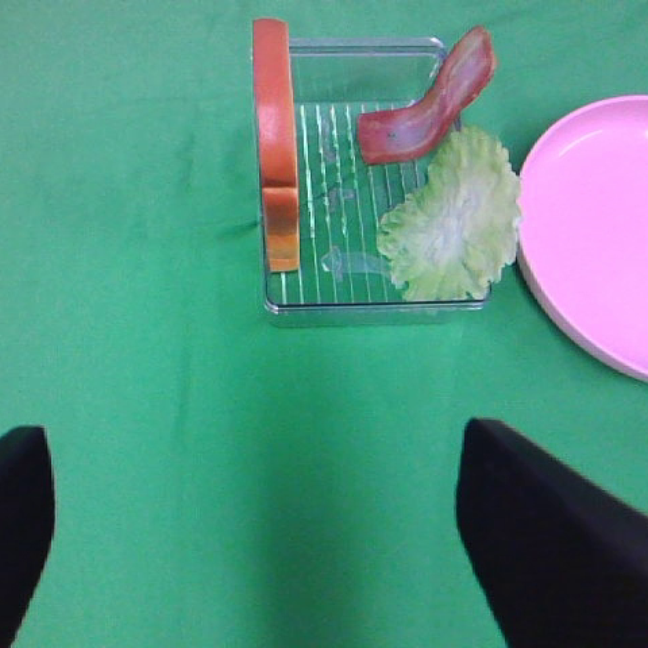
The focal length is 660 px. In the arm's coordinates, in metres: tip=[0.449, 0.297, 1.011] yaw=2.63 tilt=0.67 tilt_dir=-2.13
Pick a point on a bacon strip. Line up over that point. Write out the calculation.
Bacon strip: pixel (393, 135)
Going straight down, the gripper lands at: (223, 496)
Offset right in the picture ~ 0.118 m
Offset up in the picture ~ 0.250 m
Picture right, in the arm's axes = (cos(yaw), sin(yaw)) = (cos(2.63), sin(2.63)) = (-0.872, 0.490)
Picture up, in the arm's axes = (-sin(yaw), cos(yaw)) = (-0.490, -0.872)
Move = offset right * picture right + offset up * picture up = 0.118 * (-0.872, 0.490) + 0.250 * (-0.490, -0.872) = (-0.225, -0.160) m
New position = tip + move = (0.449, 0.297) + (-0.225, -0.160) = (0.224, 0.137) m
Distance to move = sqrt((-0.225)**2 + (-0.160)**2) = 0.276 m
Lined up already (within 0.02 m)? 0.276 >= 0.02, so no
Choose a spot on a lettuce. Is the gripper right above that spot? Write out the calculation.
Lettuce: pixel (447, 242)
Going straight down, the gripper lands at: (223, 496)
Offset right in the picture ~ 0.139 m
Offset up in the picture ~ 0.156 m
Picture right, in the arm's axes = (cos(yaw), sin(yaw)) = (cos(2.63), sin(2.63)) = (-0.872, 0.490)
Picture up, in the arm's axes = (-sin(yaw), cos(yaw)) = (-0.490, -0.872)
Move = offset right * picture right + offset up * picture up = 0.139 * (-0.872, 0.490) + 0.156 * (-0.490, -0.872) = (-0.198, -0.068) m
New position = tip + move = (0.449, 0.297) + (-0.198, -0.068) = (0.251, 0.229) m
Distance to move = sqrt((-0.198)**2 + (-0.068)**2) = 0.209 m
Lined up (within 0.02 m)? 0.209 >= 0.02, so no
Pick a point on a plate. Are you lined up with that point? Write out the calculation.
Plate: pixel (602, 255)
Going straight down, the gripper lands at: (223, 496)
Offset right in the picture ~ 0.249 m
Offset up in the picture ~ 0.156 m
Picture right, in the arm's axes = (cos(yaw), sin(yaw)) = (cos(2.63), sin(2.63)) = (-0.872, 0.490)
Picture up, in the arm's axes = (-sin(yaw), cos(yaw)) = (-0.490, -0.872)
Move = offset right * picture right + offset up * picture up = 0.249 * (-0.872, 0.490) + 0.156 * (-0.490, -0.872) = (-0.294, -0.014) m
New position = tip + move = (0.449, 0.297) + (-0.294, -0.014) = (0.155, 0.283) m
Distance to move = sqrt((-0.294)**2 + (-0.014)**2) = 0.294 m
Lined up (within 0.02 m)? 0.294 >= 0.02, so no
